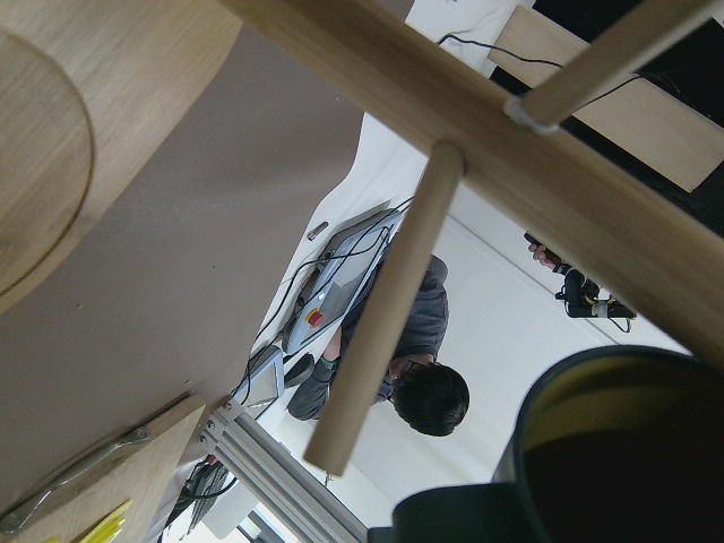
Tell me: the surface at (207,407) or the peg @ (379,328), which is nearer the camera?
The peg @ (379,328).
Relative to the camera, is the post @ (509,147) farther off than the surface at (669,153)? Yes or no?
No.
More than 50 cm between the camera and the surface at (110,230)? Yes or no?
No.
